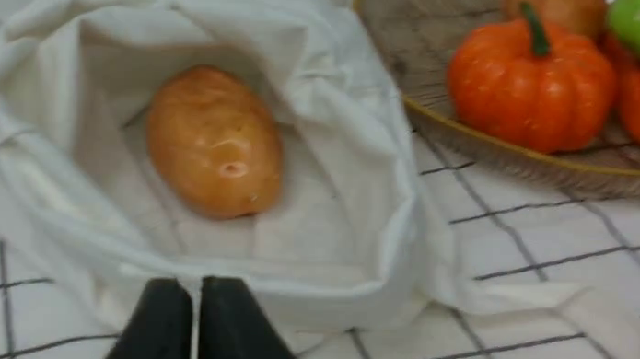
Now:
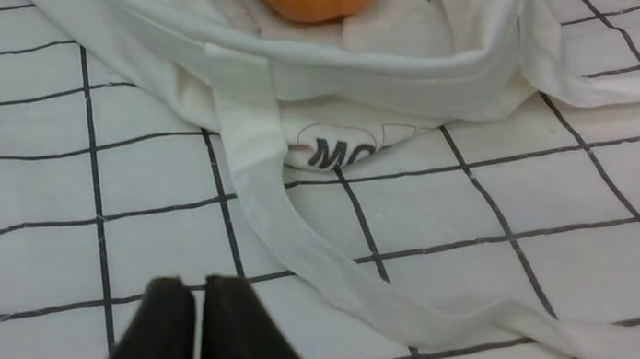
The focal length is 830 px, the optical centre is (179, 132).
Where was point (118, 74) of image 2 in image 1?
[36, 270]
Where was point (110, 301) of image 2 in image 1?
out of view
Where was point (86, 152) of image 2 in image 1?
[3, 358]
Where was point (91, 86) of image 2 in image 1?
[9, 283]
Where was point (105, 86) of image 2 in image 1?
[23, 283]
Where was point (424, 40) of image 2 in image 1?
[330, 240]
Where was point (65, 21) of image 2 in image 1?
out of view
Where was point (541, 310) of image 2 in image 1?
out of view
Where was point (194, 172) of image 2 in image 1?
out of view
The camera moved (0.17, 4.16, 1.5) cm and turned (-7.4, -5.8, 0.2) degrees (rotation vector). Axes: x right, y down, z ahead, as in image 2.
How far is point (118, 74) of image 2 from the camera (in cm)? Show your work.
Match in image 1: (36, 270)
Lens distortion: small
Without the rotation = (36, 270) rotated by (7.4, 5.8, -0.2) degrees = (123, 161)
Parallax in y = 161 - 74 = 87 px
Pixels from centre = 161 - 132 = 29 px
Depth = (focal length * move down - pixels from centre * move ahead) / parallax = (830 * 4.16 - 29 * 1.5) / 87 = (3452.8 - 43.5) / 87 = 3409.3 / 87 = 39.2 cm
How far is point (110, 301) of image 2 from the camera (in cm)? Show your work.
Match in image 1: out of view, so can't triangulate
Depth by eye ≈ 29.5 cm
